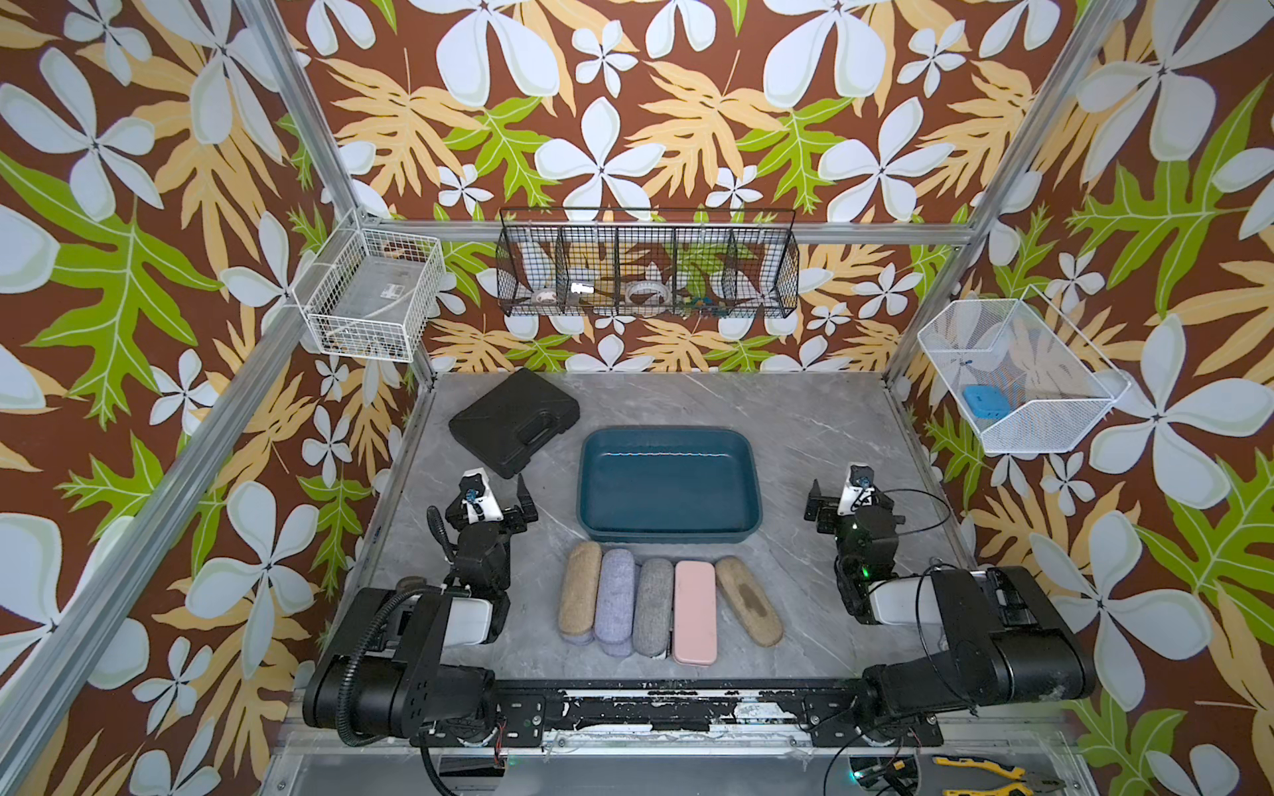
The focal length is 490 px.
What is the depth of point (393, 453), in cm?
112.0
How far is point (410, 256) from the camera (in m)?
0.951
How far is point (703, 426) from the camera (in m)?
1.128
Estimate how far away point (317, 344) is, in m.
0.793
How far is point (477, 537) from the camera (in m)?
0.685
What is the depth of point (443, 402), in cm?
118.0
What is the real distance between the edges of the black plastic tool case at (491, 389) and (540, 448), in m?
0.186
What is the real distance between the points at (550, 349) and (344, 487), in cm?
54.2
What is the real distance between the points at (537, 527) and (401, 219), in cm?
65.7
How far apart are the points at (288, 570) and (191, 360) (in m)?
0.357
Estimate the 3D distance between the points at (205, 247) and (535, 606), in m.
0.711
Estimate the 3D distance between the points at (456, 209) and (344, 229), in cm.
20.7
